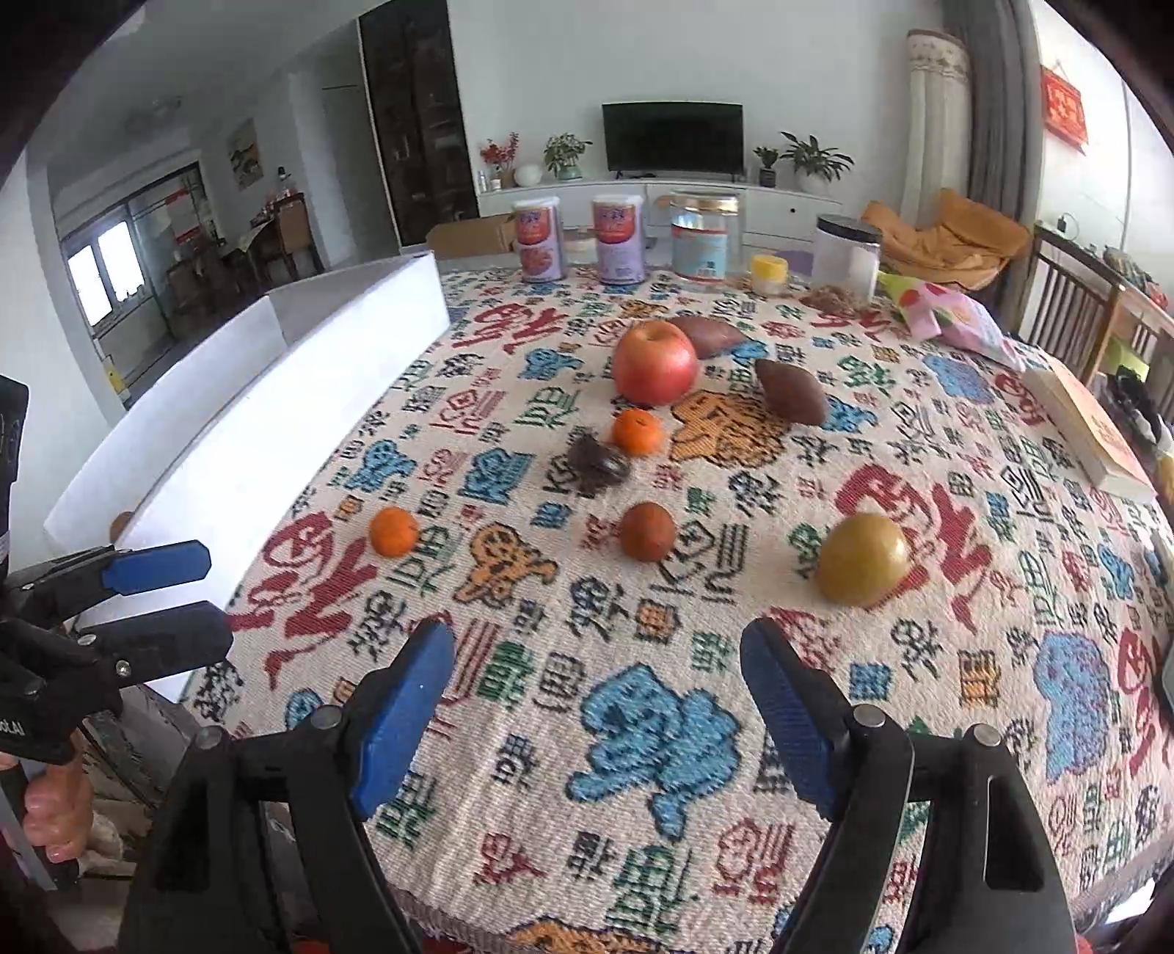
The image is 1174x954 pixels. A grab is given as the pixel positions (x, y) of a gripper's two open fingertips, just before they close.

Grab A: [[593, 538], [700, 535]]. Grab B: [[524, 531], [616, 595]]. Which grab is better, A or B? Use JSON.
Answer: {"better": "A", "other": "misses"}

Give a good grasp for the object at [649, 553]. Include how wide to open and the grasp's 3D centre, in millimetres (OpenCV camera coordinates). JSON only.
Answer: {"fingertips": [[599, 545], [694, 545]], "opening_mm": 51, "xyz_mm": [29, 22, 239]}

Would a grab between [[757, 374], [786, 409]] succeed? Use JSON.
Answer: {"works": false, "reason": "finger_hits_object"}

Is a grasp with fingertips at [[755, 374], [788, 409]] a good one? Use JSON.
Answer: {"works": false, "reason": "finger_hits_object"}

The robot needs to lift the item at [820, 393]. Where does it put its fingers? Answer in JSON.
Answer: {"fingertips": [[732, 394], [836, 405]]}

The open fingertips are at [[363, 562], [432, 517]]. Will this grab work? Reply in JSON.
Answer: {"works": true}

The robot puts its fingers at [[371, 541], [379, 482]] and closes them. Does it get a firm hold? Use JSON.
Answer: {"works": false, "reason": "finger_hits_object"}

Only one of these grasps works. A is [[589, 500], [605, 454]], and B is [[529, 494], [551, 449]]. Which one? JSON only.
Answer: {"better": "A", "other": "misses"}

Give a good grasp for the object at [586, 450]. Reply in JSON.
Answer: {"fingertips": [[557, 456], [641, 498]]}

